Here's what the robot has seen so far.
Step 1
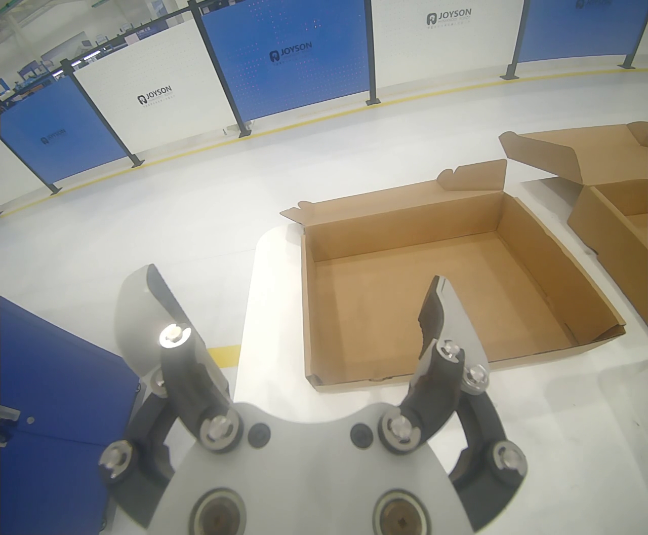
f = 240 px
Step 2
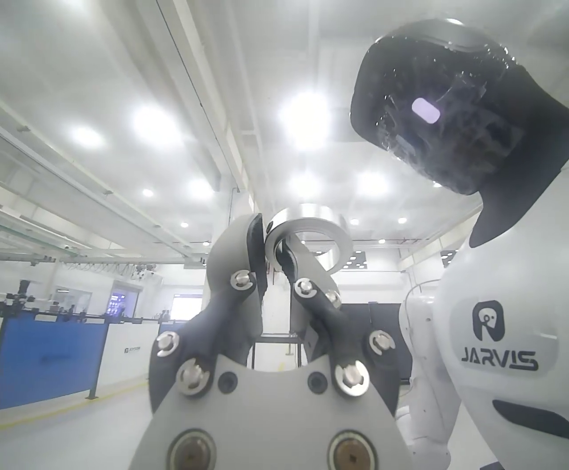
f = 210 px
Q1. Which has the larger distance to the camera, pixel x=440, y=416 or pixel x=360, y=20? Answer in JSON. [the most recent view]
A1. {"estimate": "pixel x=360, y=20"}

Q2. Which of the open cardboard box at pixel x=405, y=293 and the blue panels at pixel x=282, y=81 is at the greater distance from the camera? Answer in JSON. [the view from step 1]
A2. {"estimate": "blue panels"}

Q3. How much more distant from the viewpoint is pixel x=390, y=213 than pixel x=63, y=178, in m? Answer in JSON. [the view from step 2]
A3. {"estimate_m": 2.27}

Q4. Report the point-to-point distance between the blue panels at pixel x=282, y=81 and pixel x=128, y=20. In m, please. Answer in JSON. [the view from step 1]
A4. {"estimate_m": 1.62}

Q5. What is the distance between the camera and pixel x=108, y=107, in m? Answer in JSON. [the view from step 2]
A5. {"estimate_m": 3.32}

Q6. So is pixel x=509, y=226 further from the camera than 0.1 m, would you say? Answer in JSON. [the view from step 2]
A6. {"estimate": true}

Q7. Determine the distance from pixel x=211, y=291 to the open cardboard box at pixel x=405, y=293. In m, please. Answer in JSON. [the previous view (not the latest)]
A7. {"estimate_m": 1.31}

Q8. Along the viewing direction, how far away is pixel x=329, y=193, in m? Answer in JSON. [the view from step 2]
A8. {"estimate_m": 5.79}

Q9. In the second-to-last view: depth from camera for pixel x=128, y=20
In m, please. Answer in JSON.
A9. {"estimate_m": 2.10}

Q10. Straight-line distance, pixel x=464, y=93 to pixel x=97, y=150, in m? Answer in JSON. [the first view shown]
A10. {"estimate_m": 4.42}

